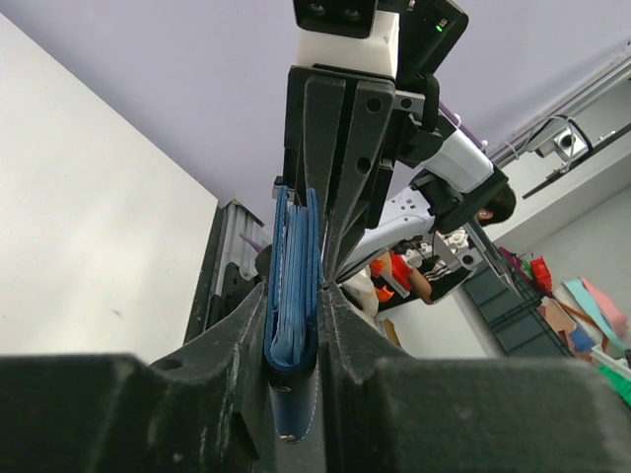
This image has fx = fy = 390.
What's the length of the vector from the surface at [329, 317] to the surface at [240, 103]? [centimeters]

69.1

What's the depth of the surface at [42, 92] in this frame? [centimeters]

54.1

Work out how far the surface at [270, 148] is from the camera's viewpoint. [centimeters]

77.5

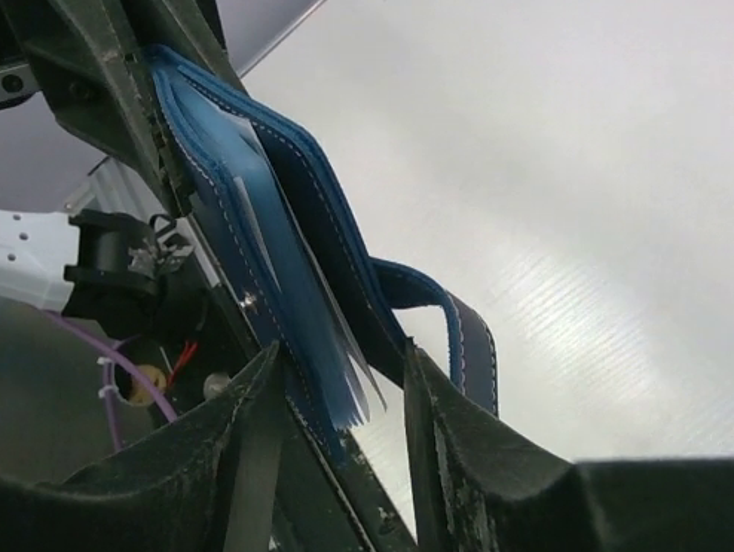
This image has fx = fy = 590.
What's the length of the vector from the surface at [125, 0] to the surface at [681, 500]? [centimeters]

16.4

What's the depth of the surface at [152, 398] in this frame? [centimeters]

55.2

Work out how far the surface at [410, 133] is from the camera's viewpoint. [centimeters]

54.5

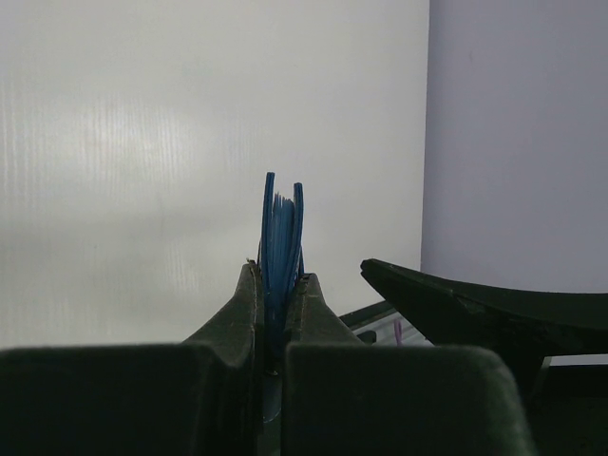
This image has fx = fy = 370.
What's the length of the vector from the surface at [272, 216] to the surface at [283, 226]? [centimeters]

0.6

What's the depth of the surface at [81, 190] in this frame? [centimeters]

31.3

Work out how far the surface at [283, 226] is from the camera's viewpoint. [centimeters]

13.7

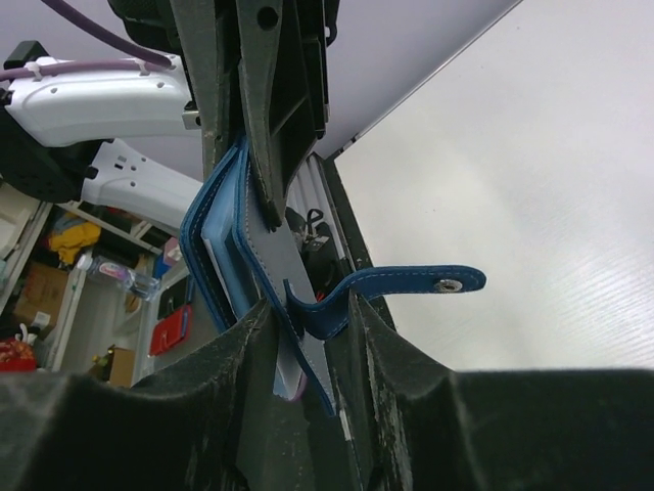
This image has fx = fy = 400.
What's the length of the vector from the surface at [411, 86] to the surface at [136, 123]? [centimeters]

53.5

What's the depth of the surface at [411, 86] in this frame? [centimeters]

72.7

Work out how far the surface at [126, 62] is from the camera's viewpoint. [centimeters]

32.5

